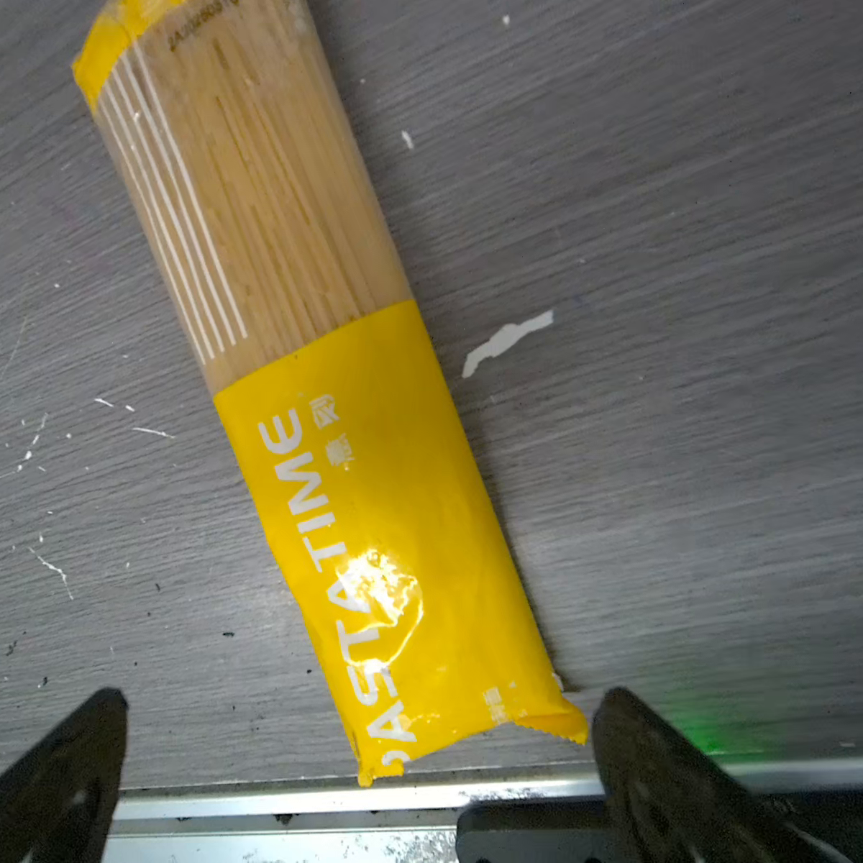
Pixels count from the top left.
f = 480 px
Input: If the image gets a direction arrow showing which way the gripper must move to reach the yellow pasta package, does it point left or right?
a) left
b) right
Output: a
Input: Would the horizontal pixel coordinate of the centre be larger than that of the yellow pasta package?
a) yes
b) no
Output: a
